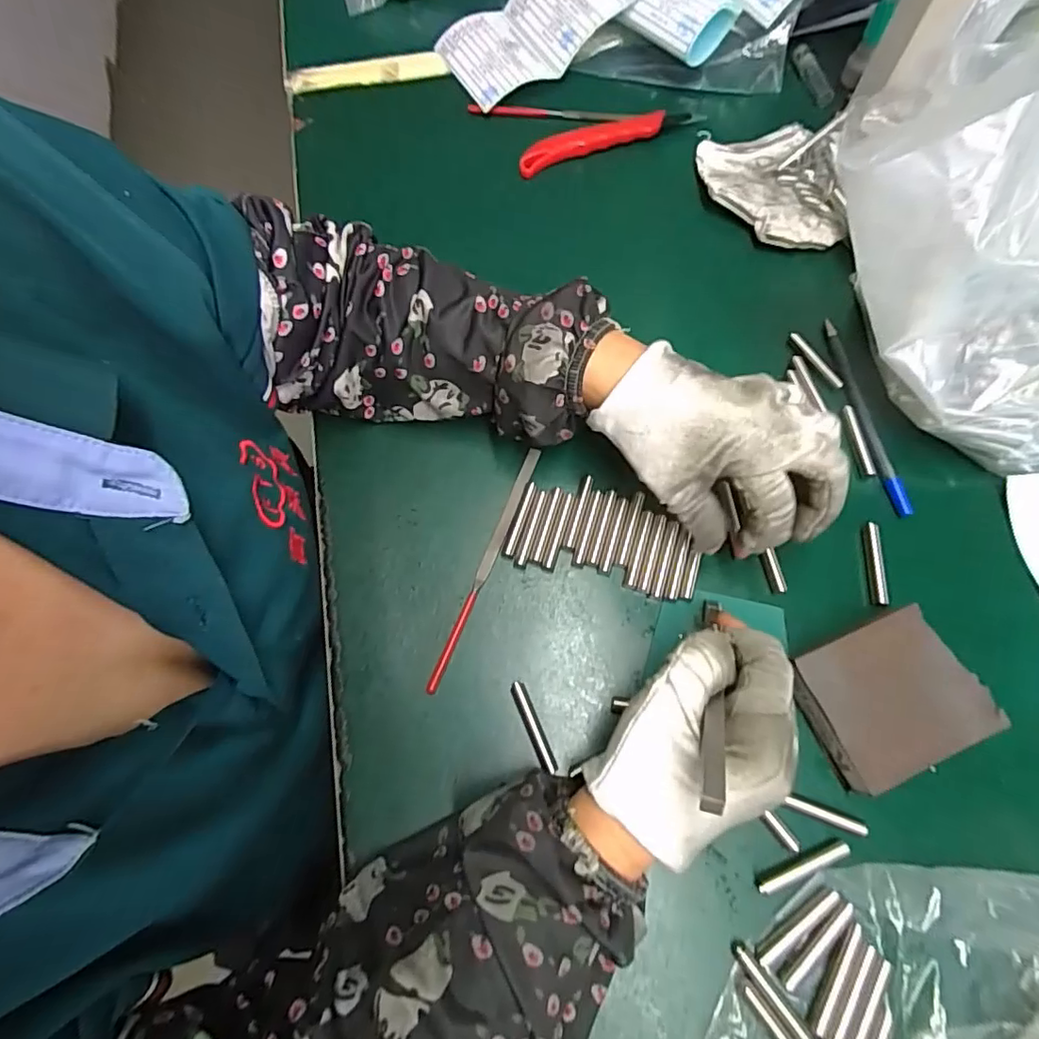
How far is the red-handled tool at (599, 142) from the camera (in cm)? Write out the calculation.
Edges: (518, 169), (690, 114)
Physical size across the line of sight ≈ 14.3 cm
Size in pixels = √((690 - 518)² + (169 - 114)²) = 181 px
Focal length ≈ 560 px
Depth = focal length × physical size / size in pixels = 560 × 14.3 / 181 = 44.2 cm
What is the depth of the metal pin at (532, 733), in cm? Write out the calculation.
Edges: (514, 681), (552, 774)
Physical size across the line of sight ≈ 5.3 cm
Size in pixels = √((552 - 514)² + (774 - 681)²) = 100 px
Depth = focal length × physical size / size in pixels = 560 × 5.3 / 100 = 29.7 cm
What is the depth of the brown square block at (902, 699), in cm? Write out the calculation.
Edges: (820, 744), (966, 667)
Physical size across the line of sight ≈ 8.5 cm
Size in pixels = √((966 - 820)² + (744 - 667)²) = 165 px
Depth = focal length × physical size / size in pixels = 560 × 8.5 / 165 = 28.8 cm
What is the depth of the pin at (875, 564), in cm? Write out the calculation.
Edges: (869, 522), (881, 608)
Physical size across the line of sight ≈ 5.0 cm
Size in pixels = √((881 - 869)² + (608 - 522)²) = 87 px
Depth = focal length × physical size / size in pixels = 560 × 5.0 / 87 = 32.2 cm
